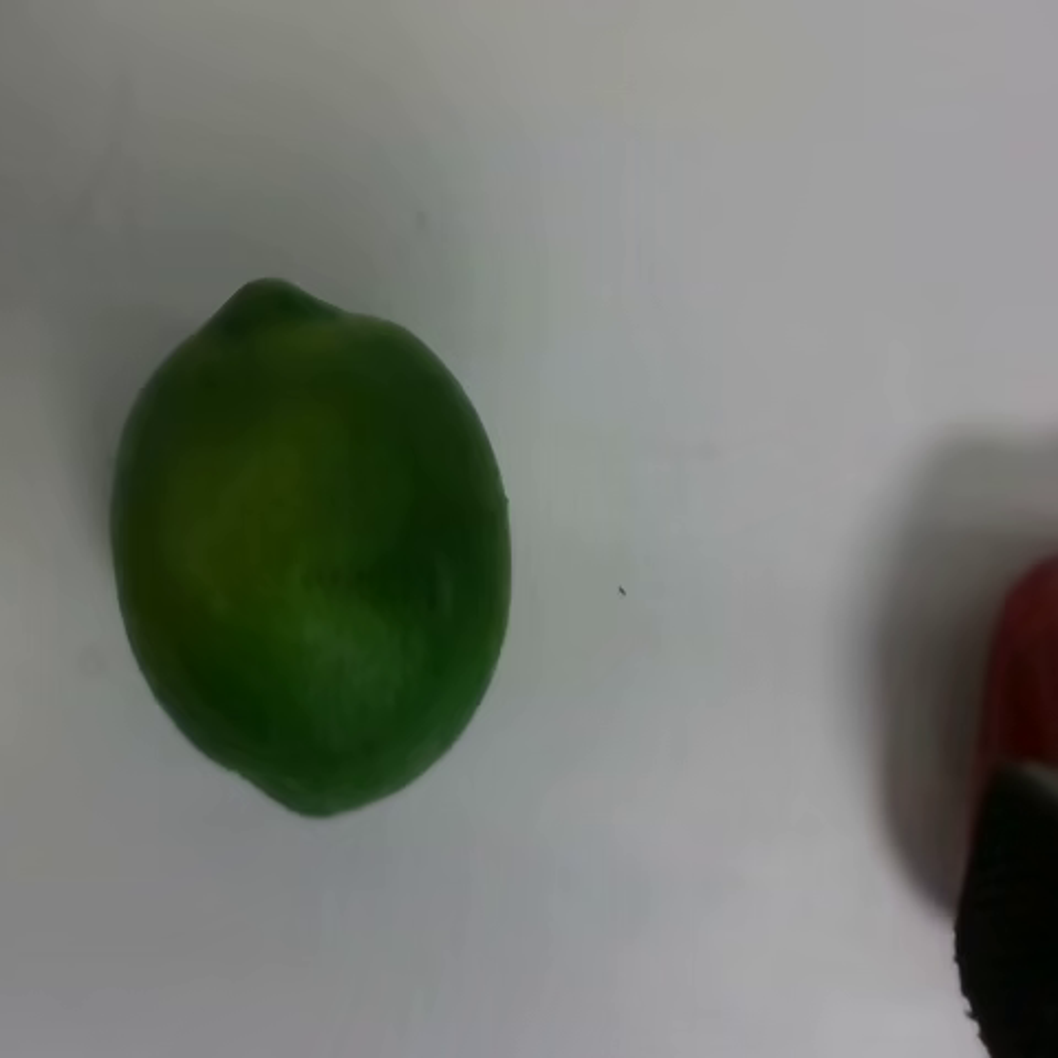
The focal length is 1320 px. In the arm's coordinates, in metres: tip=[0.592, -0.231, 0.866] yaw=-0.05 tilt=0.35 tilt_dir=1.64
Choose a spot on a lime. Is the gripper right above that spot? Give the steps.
Lime: pixel (311, 516)
Going straight down, the gripper lands at: (487, 672)
Offset right in the picture ≈ -0.024 m
Offset up in the picture ≈ 0.031 m
Picture right, in the arm's axes = (cos(yaw), sin(yaw)) = (cos(-0.05), sin(-0.05)) = (0.999, -0.050)
Picture up, in the arm's axes = (-sin(yaw), cos(yaw)) = (0.050, 0.999)
Move = offset right · picture right + offset up · picture up = -0.024 · (0.999, -0.050) + 0.031 · (0.050, 0.999) = (-0.022, 0.032) m
Goal = tip + move = (0.592, -0.231) + (-0.022, 0.032) = (0.570, -0.199) m
Length of the move = √((-0.022)² + 0.032²) = 0.039 m
Lined up (within 0.02 m)? 0.039 ≥ 0.02, so no
